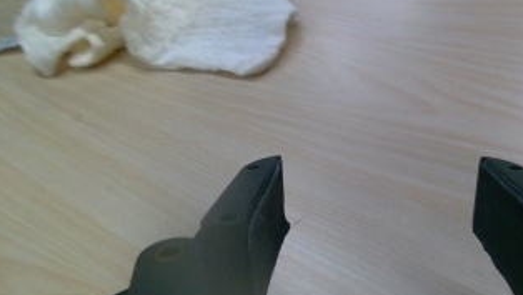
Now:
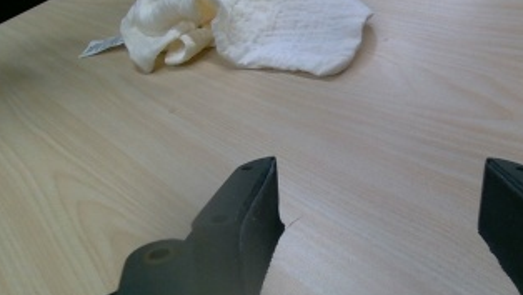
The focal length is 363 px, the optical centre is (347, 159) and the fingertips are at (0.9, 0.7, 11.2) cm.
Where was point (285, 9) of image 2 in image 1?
[205, 6]
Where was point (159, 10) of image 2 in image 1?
[59, 7]
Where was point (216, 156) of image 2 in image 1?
[127, 166]
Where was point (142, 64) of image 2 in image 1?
[42, 67]
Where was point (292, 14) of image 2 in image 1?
[213, 11]
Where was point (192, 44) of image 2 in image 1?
[101, 44]
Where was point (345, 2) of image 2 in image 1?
out of view
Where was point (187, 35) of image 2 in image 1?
[94, 35]
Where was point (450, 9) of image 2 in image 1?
[374, 6]
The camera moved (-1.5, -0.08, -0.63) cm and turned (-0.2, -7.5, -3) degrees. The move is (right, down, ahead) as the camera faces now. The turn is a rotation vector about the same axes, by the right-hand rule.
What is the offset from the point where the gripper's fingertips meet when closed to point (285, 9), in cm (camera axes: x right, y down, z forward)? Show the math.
Same point in image 1: (205, 6)
Lens distortion: small
With the camera's turn undone = (205, 6) rotated by (0.2, 7.5, 3) degrees = (265, 5)
Disparity in x = 265 - 285 = -20 px
Pixels from centre = 265 - 347 = -82 px
Depth = (focal length * move right - pixels from centre * move ahead) / disparity = (363 * (-1.5) - (-82) * (-0.63)) / (-20) = (-544.5 - 51.66) / (-20) = -596.16 / (-20) = 29.8 cm
Right of the camera = (x - centre x) * depth / focal length = (285 - 347) * 29.8 / 363 = -5.1 cm
Down from the camera = (y - centre y) * depth / focal length = (9 - 159) * 29.8 / 363 = -12.3 cm
Offset = (right, down, depth) - fingertips = (-5.1, -12.3, 29.8) - (0.9, 0.7, 11.2) = (-6.0, -13.0, 18.6) cm
Between the fingers? no
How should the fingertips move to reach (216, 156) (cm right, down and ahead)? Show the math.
Same point in image 1: (127, 166)
Lens distortion: small
With the camera's turn undone = (127, 166) rotated by (0.2, 7.5, 3) degrees = (187, 155)
Disparity in x = 187 - 216 = -29 px
Pixels from centre = 187 - 347 = -160 px
Depth = (focal length * move right - pixels from centre * move ahead) / disparity = (363 * (-1.5) - (-160) * (-0.63)) / (-29) = (-544.5 - 100.8) / (-29) = -645.3 / (-29) = 22.3 cm
Right of the camera = (x - centre x) * depth / focal length = (216 - 347) * 22.3 / 363 = -8.0 cm
Down from the camera = (y - centre y) * depth / focal length = (156 - 159) * 22.3 / 363 = -0.2 cm
Offset = (right, down, depth) - fingertips = (-8.0, -0.2, 22.3) - (0.9, 0.7, 11.2) = (-8.9, -0.9, 11.1) cm
Between the fingers? no
